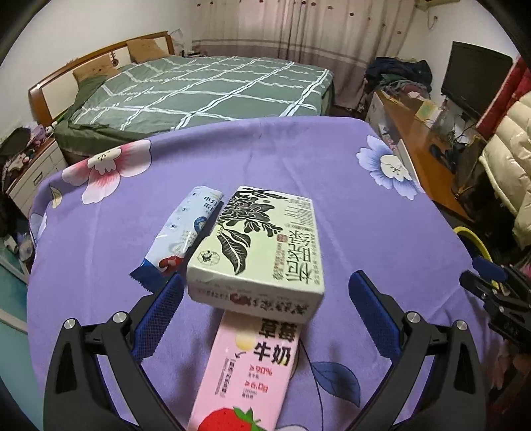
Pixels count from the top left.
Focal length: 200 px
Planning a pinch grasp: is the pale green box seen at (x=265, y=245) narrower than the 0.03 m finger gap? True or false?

false

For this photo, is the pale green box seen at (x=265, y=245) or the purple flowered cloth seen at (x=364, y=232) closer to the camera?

The pale green box is closest.

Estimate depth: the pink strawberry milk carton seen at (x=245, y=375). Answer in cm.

9.0 cm.

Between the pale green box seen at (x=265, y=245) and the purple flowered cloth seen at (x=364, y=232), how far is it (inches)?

Around 5.5 in, point to point.

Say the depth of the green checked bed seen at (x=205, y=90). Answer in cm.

Looks like 91.0 cm.

